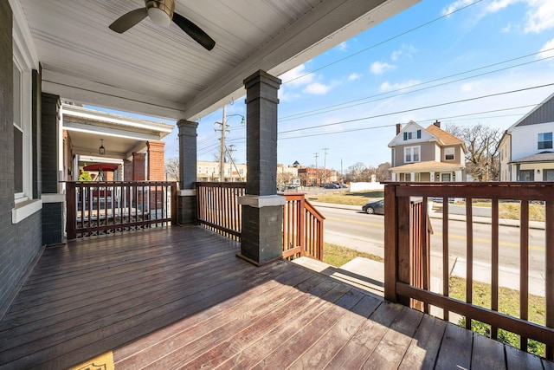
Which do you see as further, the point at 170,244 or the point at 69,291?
the point at 170,244

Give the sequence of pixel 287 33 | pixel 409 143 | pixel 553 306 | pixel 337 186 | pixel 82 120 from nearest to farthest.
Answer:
pixel 553 306 < pixel 287 33 < pixel 82 120 < pixel 409 143 < pixel 337 186

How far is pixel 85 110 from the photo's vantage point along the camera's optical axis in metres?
5.82

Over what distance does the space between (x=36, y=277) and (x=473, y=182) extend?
13.8 ft

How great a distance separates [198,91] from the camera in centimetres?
431

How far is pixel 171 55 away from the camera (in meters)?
3.09

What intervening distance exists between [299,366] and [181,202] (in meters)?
4.54

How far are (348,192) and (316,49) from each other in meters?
25.3

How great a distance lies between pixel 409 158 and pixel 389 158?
6.80 feet

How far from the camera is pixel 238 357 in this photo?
1.34 meters

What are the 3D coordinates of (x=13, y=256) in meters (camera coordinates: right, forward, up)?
(-2.47, 2.04, -0.67)

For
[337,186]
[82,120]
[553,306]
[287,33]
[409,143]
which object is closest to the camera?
[553,306]

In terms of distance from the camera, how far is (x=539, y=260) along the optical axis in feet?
17.3

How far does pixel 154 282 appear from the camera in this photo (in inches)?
92.3

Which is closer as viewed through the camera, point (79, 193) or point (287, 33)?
point (287, 33)

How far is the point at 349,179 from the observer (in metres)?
46.3

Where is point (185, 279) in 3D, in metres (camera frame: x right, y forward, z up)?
(-1.02, 2.43, -1.05)

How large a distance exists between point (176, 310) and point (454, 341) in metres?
2.07

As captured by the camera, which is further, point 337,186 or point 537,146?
point 337,186

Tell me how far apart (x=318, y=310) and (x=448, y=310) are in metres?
0.98

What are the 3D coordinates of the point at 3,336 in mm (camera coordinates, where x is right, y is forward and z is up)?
(-1861, 1485, -1032)

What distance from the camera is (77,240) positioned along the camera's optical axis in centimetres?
389

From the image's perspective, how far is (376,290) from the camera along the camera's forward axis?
2.23 meters
